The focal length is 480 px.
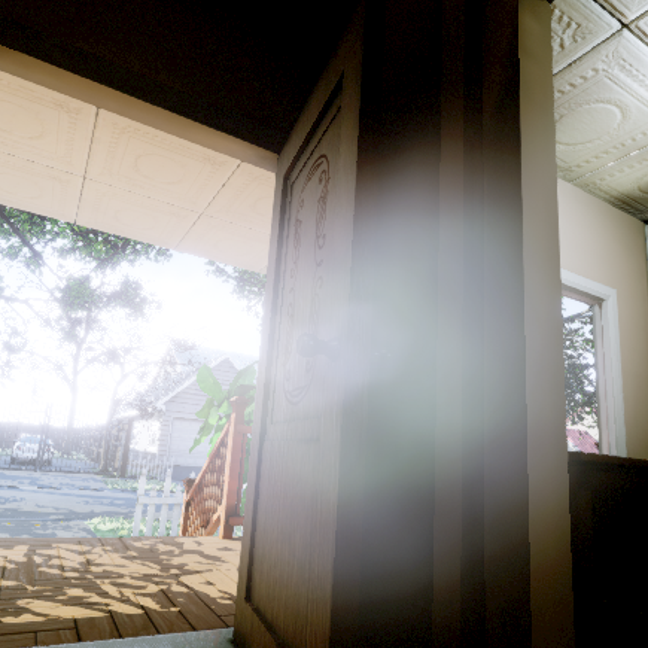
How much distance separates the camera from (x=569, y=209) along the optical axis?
3624 mm

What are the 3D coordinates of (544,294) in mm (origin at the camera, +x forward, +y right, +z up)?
(1277, 562, 71)

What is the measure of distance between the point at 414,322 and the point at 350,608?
0.86 meters

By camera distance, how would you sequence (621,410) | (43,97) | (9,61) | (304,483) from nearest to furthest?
1. (304,483)
2. (9,61)
3. (43,97)
4. (621,410)

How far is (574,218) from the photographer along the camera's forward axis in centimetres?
363

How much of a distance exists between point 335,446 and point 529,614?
55 centimetres

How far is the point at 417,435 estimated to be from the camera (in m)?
1.45

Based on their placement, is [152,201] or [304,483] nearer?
[304,483]

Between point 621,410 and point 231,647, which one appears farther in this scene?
point 621,410

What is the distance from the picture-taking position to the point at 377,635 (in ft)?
4.62

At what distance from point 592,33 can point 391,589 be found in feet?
8.74

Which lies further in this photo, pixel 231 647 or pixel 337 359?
pixel 231 647

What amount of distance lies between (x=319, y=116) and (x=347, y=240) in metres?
0.72

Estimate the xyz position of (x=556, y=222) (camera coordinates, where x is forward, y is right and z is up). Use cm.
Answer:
(137, 63, 27)

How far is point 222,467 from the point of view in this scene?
4096 millimetres

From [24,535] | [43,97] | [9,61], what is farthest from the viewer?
[24,535]

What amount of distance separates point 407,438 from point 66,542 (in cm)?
283

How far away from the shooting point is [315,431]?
138 cm

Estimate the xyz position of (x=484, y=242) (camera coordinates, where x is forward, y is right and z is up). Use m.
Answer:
(1.38, 0.44, 0.22)

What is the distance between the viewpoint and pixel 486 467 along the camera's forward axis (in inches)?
47.6

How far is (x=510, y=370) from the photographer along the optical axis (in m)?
1.22

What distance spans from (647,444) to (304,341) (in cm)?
347

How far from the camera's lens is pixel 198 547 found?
334cm
